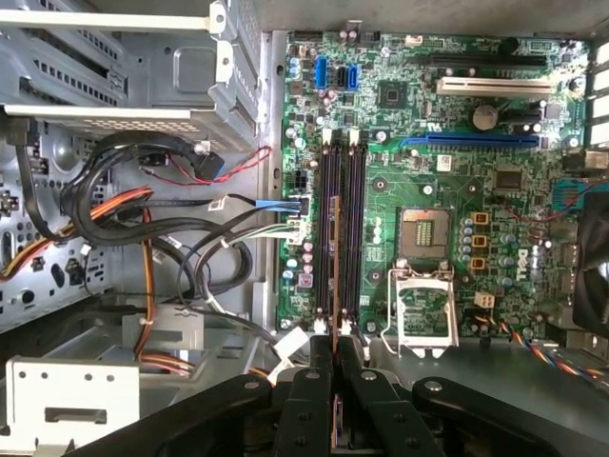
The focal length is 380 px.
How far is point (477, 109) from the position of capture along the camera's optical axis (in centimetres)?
29.4

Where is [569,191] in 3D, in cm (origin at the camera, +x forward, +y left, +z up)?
(29.8, -21.2, 3.3)

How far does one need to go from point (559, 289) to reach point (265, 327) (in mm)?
247

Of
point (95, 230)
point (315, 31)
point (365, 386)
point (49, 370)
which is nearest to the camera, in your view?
point (365, 386)

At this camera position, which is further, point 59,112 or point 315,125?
point 315,125

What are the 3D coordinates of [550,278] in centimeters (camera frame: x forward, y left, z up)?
(31.1, -20.5, -3.8)

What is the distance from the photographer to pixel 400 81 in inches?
11.69

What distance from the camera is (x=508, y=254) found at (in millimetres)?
309

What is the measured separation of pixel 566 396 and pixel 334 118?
0.252 metres

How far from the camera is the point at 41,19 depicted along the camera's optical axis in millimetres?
164

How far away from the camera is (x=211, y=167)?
0.270 metres

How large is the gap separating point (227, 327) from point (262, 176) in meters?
0.128

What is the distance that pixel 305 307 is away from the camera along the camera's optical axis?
1.021 ft

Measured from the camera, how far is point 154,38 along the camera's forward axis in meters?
0.309

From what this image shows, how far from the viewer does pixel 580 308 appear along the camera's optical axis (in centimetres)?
25.6

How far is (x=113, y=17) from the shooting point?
164 millimetres

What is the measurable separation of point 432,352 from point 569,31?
27.2 centimetres

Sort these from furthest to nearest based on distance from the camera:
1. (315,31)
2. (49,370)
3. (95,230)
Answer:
1. (315,31)
2. (95,230)
3. (49,370)

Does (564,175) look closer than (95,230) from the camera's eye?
No

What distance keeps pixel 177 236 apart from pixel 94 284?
3.01 inches

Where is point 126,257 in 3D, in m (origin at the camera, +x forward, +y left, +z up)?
(0.320, 0.153, -0.021)

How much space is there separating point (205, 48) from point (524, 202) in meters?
0.292

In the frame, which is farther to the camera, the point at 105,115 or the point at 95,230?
the point at 95,230
